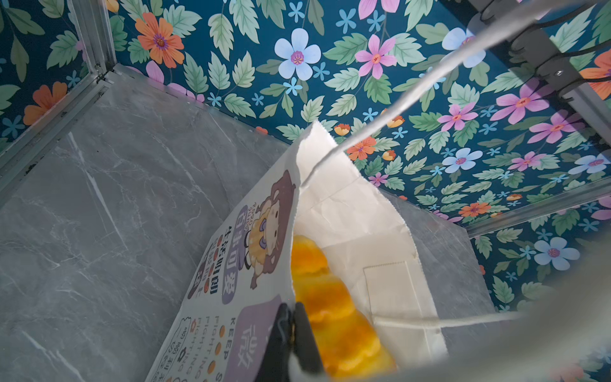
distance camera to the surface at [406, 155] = 57.5 cm
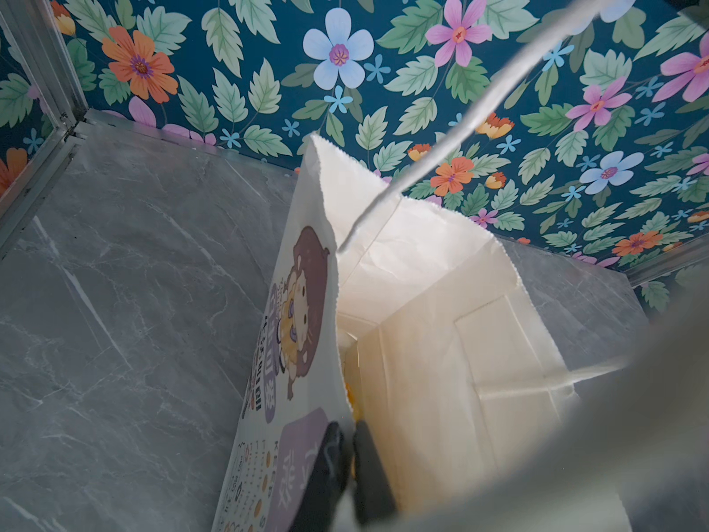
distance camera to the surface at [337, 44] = 37.3 cm
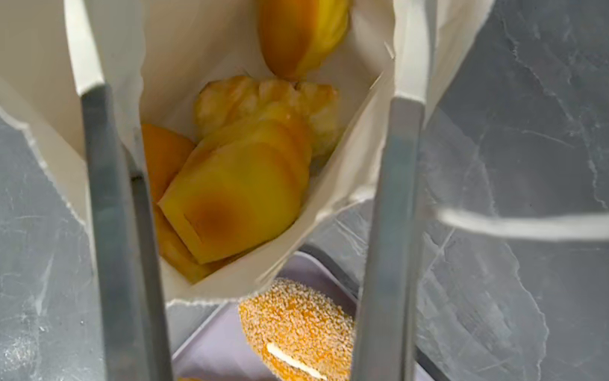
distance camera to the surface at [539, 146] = 43.5 cm
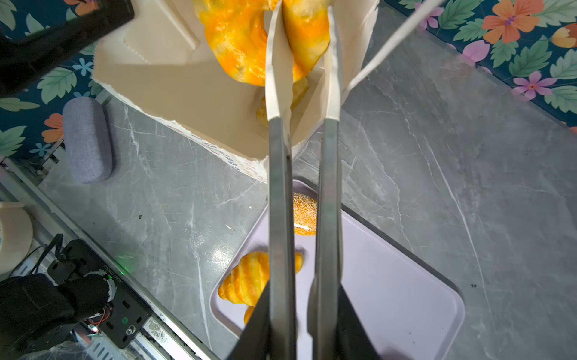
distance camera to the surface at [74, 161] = 36.7 cm
